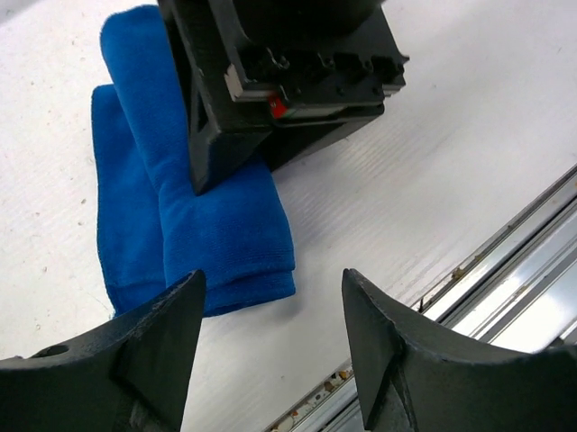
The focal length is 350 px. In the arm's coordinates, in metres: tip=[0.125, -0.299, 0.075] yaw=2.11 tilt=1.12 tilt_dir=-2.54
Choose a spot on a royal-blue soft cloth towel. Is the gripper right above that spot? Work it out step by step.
Royal-blue soft cloth towel: at (142, 141)
Going straight down, the gripper lands at: (279, 284)
Offset right in the image ≈ -0.068 m
Offset up in the image ≈ 0.070 m
Image right, in the arm's axes = (cos(yaw), sin(yaw)) = (cos(2.11), sin(2.11)) = (-0.513, 0.858)
Image up, in the arm's axes = (-sin(yaw), cos(yaw)) = (-0.858, -0.513)
Move = offset right · image right + offset up · image up = -0.068 · (-0.513, 0.858) + 0.070 · (-0.858, -0.513) = (-0.025, -0.094) m
Target = tip + move = (0.125, -0.299) + (-0.025, -0.094) = (0.100, -0.393) m
Length of the move = √((-0.025)² + (-0.094)²) = 0.097 m
Lined up (within 0.02 m)? 0.097 ≥ 0.02, so no
